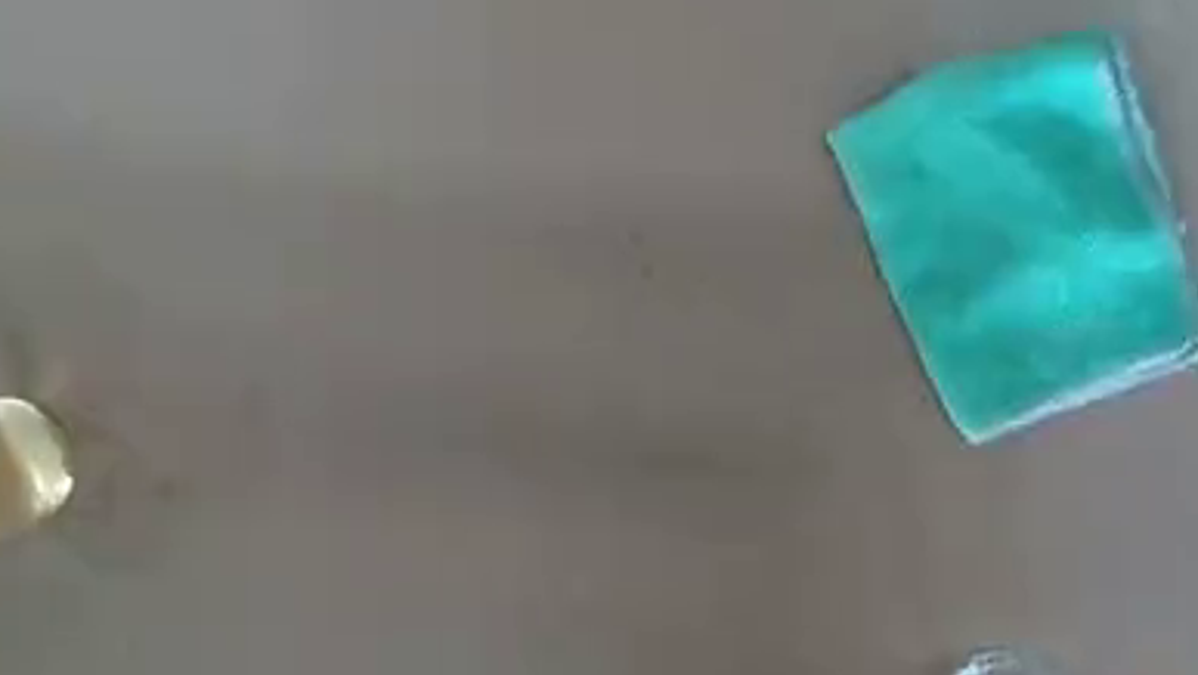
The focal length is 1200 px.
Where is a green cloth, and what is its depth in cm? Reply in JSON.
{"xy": [1004, 178], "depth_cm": 47.3}
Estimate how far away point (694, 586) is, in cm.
55.9
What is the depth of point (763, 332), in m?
0.526
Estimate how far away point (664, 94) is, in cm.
51.3
